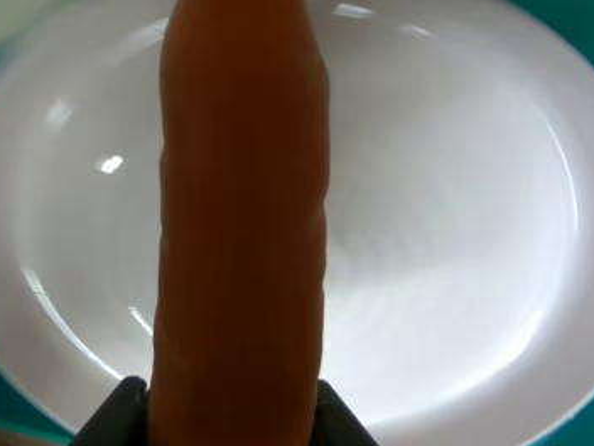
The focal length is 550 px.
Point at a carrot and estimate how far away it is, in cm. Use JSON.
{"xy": [243, 85], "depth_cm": 6.9}
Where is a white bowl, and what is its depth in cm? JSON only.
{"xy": [495, 206], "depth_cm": 14.5}
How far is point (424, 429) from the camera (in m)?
0.190
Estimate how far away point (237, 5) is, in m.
0.069
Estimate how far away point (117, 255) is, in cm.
16.9
